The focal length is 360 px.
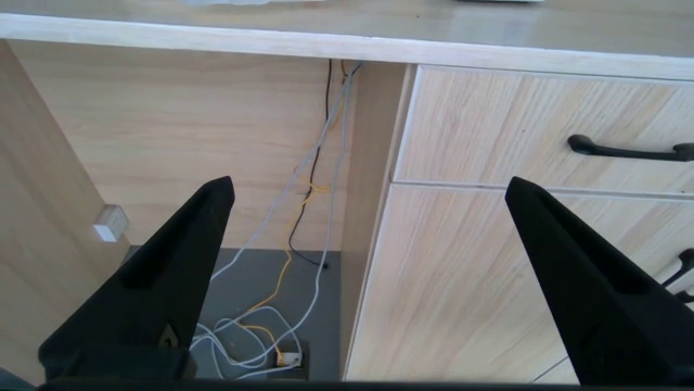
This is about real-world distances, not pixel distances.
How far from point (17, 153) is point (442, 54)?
0.97 metres

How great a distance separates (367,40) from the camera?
26.9cm

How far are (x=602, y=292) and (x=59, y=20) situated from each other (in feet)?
1.20

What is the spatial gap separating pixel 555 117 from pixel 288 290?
3.266 ft

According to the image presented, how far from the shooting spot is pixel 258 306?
113.6 centimetres

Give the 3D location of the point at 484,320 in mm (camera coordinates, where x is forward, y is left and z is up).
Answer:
(645, -243, -202)

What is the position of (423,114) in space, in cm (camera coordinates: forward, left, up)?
(32.6, -6.8, 8.4)

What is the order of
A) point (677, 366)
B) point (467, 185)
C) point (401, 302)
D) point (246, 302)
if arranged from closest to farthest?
point (677, 366) → point (467, 185) → point (401, 302) → point (246, 302)

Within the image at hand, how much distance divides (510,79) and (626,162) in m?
0.18

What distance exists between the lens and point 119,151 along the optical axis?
0.98 meters

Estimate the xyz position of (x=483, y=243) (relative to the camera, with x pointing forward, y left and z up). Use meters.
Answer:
(0.487, -0.182, -0.049)

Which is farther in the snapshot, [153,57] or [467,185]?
[153,57]

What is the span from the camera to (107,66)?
79.2 cm

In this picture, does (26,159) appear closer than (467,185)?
No

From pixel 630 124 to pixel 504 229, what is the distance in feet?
0.58

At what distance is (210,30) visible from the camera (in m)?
0.27

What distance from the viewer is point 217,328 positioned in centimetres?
109.5

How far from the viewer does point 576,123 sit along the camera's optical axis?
33.3cm

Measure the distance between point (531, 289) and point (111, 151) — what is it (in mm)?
1061

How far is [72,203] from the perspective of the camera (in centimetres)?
96.6

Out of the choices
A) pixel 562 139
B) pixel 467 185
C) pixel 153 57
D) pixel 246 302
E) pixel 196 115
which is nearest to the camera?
pixel 562 139

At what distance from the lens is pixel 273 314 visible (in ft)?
3.70

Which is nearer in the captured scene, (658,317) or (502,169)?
(658,317)
